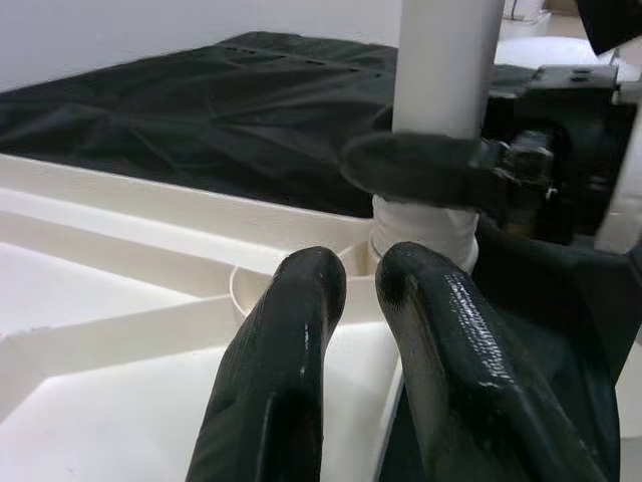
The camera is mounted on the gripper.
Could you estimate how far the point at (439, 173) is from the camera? 14.7 centimetres
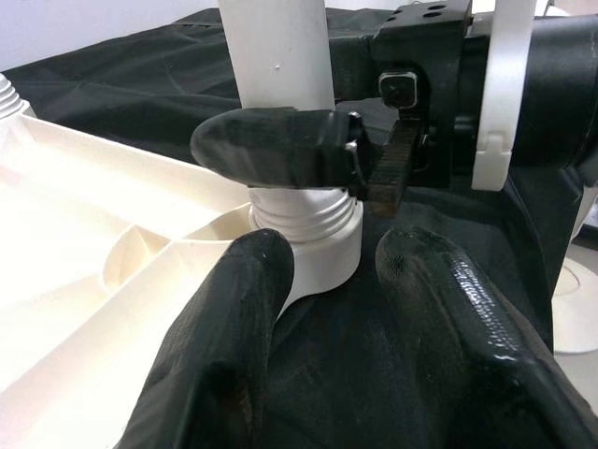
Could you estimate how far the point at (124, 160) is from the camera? 23.2 centimetres
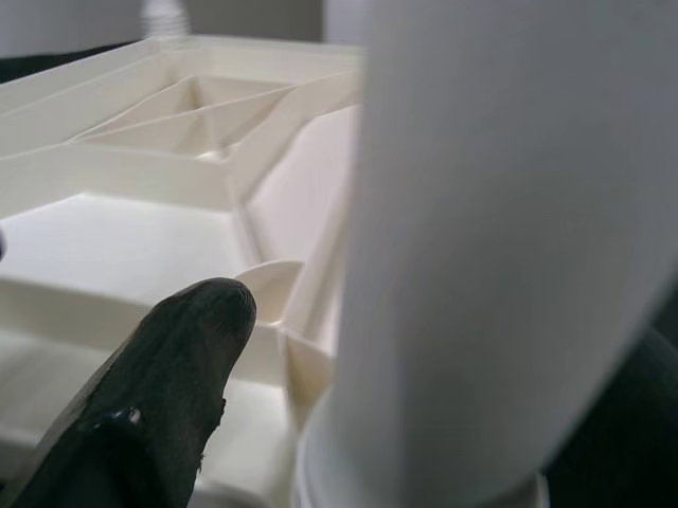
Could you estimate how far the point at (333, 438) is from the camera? 6.7 centimetres
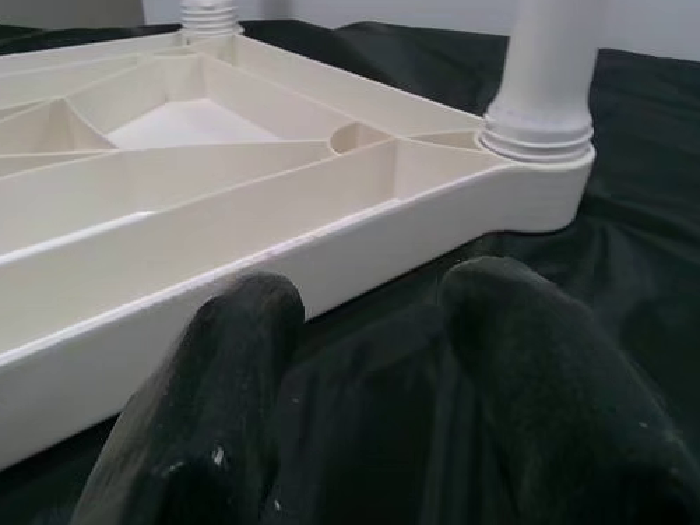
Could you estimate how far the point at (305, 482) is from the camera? 13.4 centimetres
